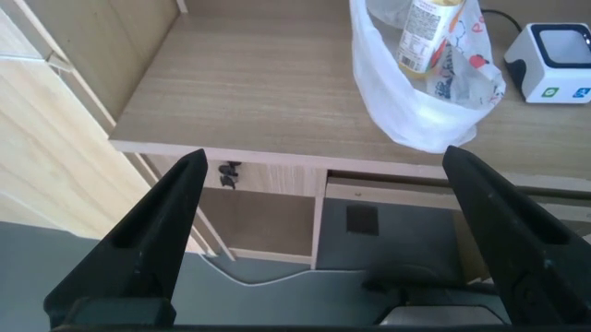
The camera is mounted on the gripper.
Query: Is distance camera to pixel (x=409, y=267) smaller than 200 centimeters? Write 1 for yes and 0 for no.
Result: 1
